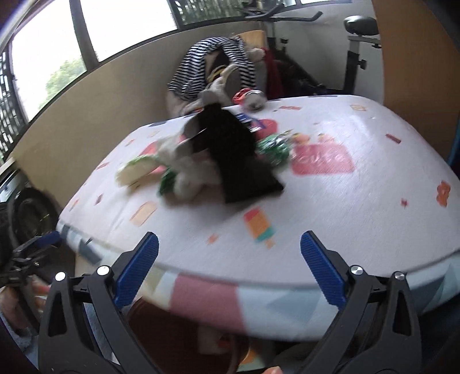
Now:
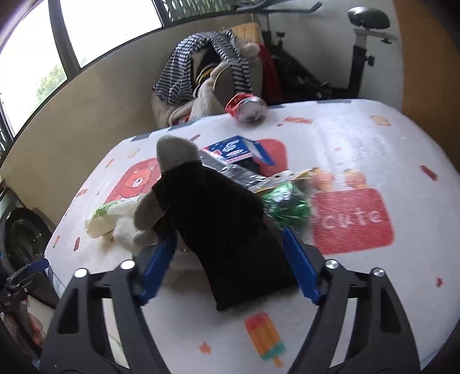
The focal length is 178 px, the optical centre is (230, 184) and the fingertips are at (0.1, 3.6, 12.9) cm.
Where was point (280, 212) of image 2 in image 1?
[267, 151]
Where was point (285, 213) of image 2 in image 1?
[270, 151]
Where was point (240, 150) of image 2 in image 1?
[244, 118]
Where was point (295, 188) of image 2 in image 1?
[279, 138]
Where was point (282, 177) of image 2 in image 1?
[272, 135]
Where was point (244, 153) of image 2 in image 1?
[247, 120]
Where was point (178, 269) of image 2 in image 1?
[198, 183]
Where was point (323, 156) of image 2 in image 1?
[304, 127]
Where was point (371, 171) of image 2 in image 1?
[341, 135]
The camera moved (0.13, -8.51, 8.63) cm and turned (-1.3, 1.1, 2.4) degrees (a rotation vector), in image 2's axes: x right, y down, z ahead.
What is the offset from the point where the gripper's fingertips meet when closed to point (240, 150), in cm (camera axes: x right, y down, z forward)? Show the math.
Match in image 1: (244, 118)
Lens distortion: too large to triangulate
Estimated depth: about 22.4 cm
Right of the camera = (x - centre x) * depth / focal length = (240 - 230) * 22.4 / 178 = 1.3 cm
Down from the camera = (y - centre y) * depth / focal length = (150 - 184) * 22.4 / 178 = -4.3 cm
Offset = (right, down, depth) - fingertips = (1.3, -4.3, 22.4) - (0.1, 3.6, 12.9) = (1.2, -7.9, 9.5) cm
If I closed now, would that point be between the fingertips? no
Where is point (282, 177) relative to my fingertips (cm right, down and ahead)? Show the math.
Match in image 1: (272, 135)
Lens distortion: too large to triangulate
Estimated depth: about 20.0 cm
Right of the camera: about 6.1 cm
Down from the camera: about -0.8 cm
Offset = (right, down, depth) - fingertips = (6.1, -0.8, 20.0) - (0.1, 3.6, 12.9) = (6.0, -4.4, 7.1) cm
If I closed now, would that point be between the fingertips? no
